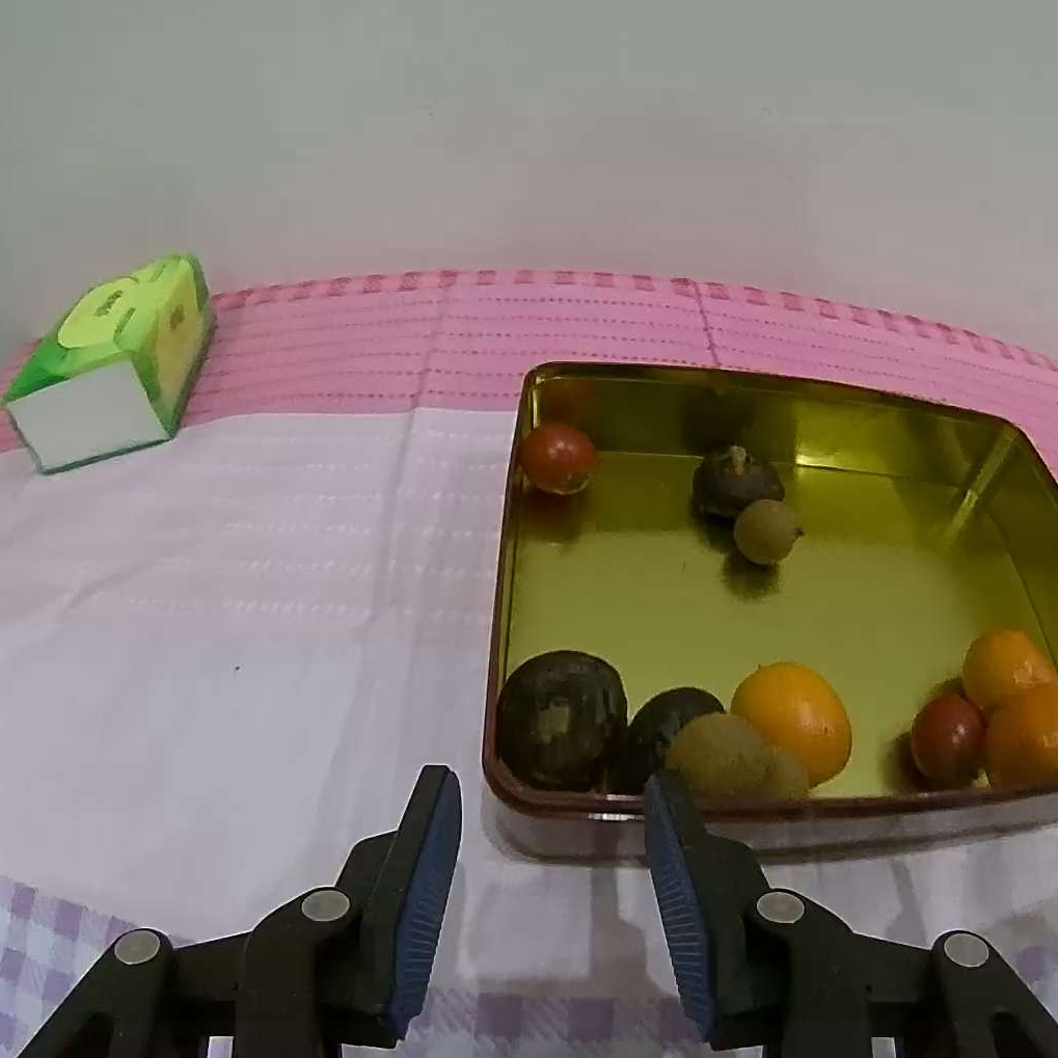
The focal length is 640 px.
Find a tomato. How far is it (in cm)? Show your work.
Pixel: (559, 457)
Edge pixels: (526, 437), (588, 479)
Size in the image = sqrt((588 - 526)^2 + (479 - 437)^2) = 75 px
Actual size: about 2.9 cm
Depth = focal length * actual size / size in the image = 640 * 2.9 / 75 = 24.7 cm
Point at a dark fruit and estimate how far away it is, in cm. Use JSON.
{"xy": [651, 729], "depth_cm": 16.2}
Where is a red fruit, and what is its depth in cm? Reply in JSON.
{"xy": [946, 738], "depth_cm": 17.5}
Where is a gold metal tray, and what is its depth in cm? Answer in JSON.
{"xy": [940, 532], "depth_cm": 25.5}
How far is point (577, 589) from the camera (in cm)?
23.4
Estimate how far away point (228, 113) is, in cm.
28.0
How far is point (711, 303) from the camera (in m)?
0.36
